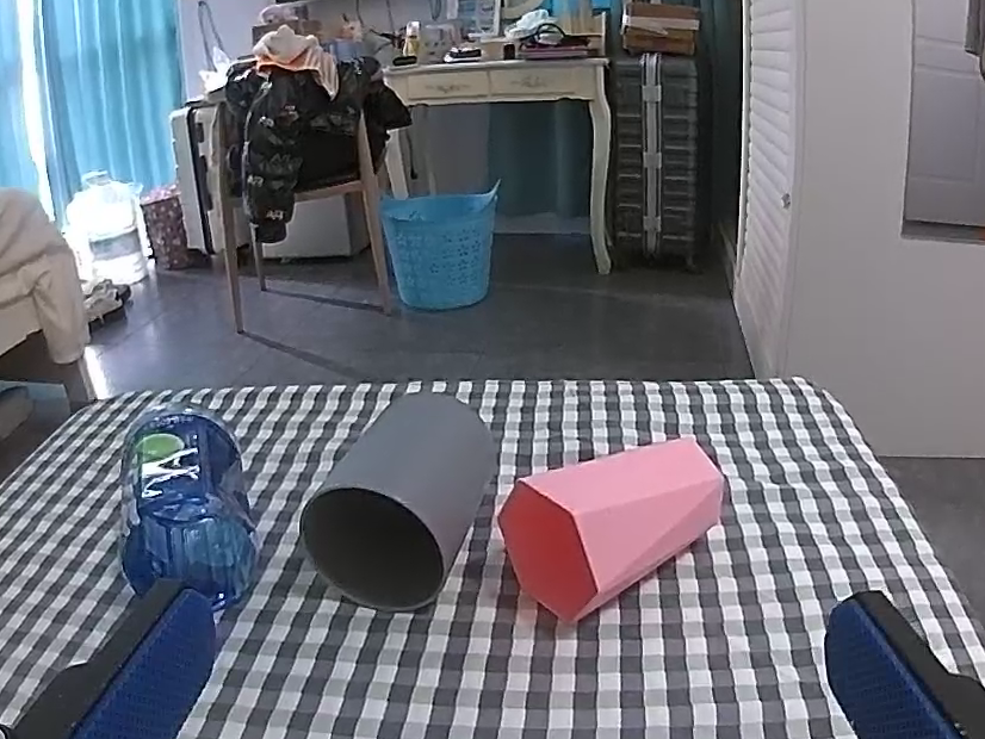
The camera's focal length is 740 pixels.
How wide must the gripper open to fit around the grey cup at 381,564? 2.6 inches
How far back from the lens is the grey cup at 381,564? 13.7 inches
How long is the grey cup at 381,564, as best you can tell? 4.4 inches
